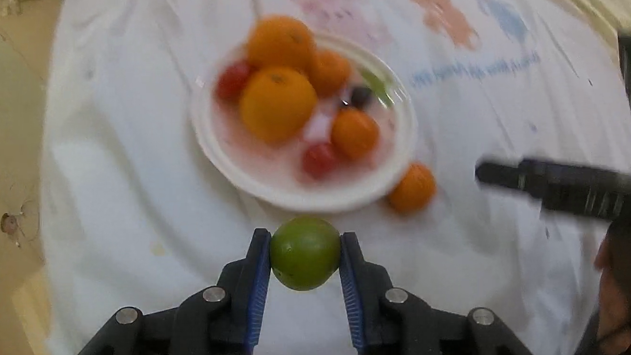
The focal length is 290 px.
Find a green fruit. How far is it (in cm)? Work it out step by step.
Position in the image: (305, 245)
Endpoints: (305, 216), (305, 290)
Size in pixels = 290 − 216 = 74 px
Physical size ≈ 3.0 cm
Distance = focal length × physical size / size in pixels = 290 × 3.0 / 74 = 11.8 cm
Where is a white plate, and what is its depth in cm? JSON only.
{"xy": [292, 196], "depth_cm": 20.9}
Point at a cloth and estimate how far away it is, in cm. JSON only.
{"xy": [503, 70], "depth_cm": 32.2}
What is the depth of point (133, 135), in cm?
20.8
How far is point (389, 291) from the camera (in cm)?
7.8
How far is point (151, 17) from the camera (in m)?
0.277
